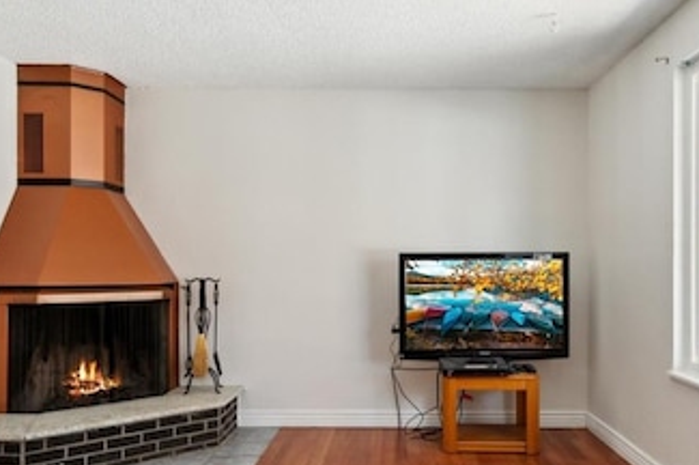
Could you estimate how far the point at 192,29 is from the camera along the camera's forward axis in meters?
3.32

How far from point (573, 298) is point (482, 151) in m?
1.22

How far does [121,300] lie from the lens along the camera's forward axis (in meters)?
3.91

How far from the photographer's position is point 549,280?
3.72 meters

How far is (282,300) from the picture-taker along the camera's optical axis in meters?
4.32

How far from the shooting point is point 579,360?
4050 mm

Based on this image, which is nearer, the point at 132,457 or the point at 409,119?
the point at 132,457

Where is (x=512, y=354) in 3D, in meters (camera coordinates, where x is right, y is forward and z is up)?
(1.07, 3.74, -0.79)

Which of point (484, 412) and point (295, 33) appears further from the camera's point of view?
point (484, 412)

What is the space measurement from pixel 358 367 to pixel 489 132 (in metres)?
1.91

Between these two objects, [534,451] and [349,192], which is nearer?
[534,451]

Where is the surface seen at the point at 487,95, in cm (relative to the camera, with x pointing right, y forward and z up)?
(101, 422, 98)

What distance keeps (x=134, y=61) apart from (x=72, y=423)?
2.15 metres

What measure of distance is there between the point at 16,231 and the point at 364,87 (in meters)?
2.38

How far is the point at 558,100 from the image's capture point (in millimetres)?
4165

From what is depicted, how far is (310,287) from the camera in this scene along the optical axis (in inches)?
169

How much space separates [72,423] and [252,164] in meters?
1.97

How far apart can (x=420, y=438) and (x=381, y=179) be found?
1.80m

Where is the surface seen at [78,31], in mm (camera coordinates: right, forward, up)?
(-1421, 3438, 1072)

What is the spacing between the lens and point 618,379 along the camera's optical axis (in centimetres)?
349

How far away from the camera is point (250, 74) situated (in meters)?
4.07
